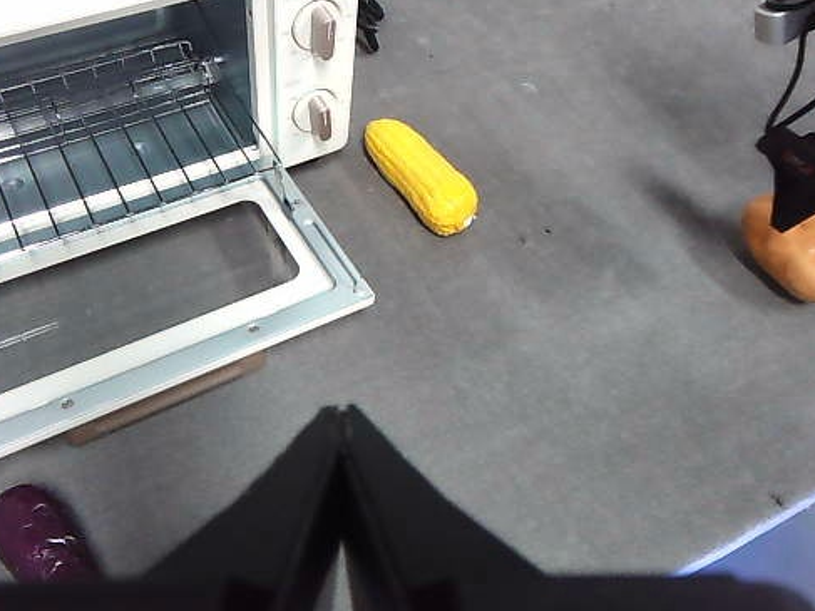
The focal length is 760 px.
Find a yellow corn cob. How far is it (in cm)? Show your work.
Location: (422, 176)
Edges: (398, 195), (439, 154)
Apparent span = √((439 - 398)² + (195 - 154)²) = 58 px
True span ≈ 4.5 cm
Distance = focal length · true span / apparent span = 760 · 4.5 / 58 = 59.0 cm
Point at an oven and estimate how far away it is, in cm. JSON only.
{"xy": [77, 126], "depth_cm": 61.8}
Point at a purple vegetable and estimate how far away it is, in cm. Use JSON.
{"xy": [39, 533], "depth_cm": 41.8}
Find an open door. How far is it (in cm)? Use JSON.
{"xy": [128, 302], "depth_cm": 55.8}
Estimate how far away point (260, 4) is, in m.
0.482
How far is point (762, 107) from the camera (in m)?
0.716
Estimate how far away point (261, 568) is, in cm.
8.0
